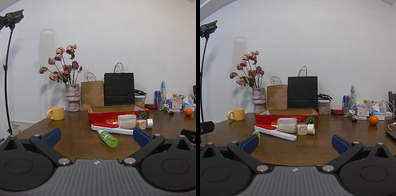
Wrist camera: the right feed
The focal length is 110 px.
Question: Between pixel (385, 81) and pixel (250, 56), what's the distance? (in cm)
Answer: 130.1 centimetres

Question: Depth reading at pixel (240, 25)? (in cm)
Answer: 109.9 centimetres

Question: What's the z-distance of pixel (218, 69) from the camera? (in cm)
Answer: 114.3 centimetres

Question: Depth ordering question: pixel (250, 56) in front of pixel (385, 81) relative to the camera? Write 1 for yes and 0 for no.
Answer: 1

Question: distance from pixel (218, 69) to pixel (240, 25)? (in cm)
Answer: 63.7 centimetres

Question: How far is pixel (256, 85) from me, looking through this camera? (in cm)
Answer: 101.5 centimetres

